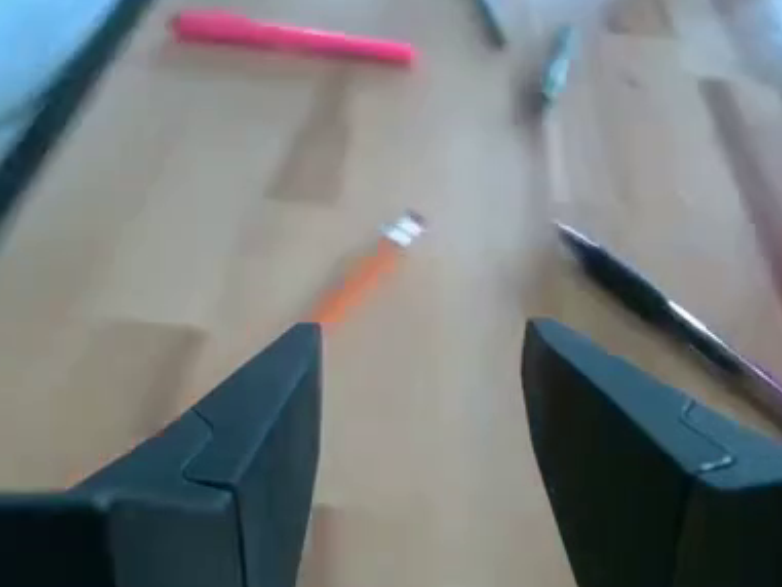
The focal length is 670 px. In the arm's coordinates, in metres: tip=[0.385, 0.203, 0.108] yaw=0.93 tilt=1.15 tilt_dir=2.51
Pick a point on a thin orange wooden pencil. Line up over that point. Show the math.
Thin orange wooden pencil: pixel (358, 282)
Going straight down, the gripper lands at: (398, 574)
Gap right in the image ≈ -0.011 m
Gap up in the image ≈ 0.102 m
Image right, in the arm's axes = (cos(yaw), sin(yaw)) = (cos(0.93), sin(0.93)) = (0.598, 0.802)
Image up, in the arm's axes = (-sin(yaw), cos(yaw)) = (-0.802, 0.598)
Move = gap right × image right + gap up × image up = -0.011 × (0.598, 0.802) + 0.102 × (-0.802, 0.598) = (-0.088, 0.052) m
New position = tip + move = (0.385, 0.203) + (-0.088, 0.052) = (0.297, 0.255) m
Length of the move = √((-0.088)² + 0.052²) = 0.102 m
Lined up before moving (within 0.02 m)? 0.102 ≥ 0.02, so no
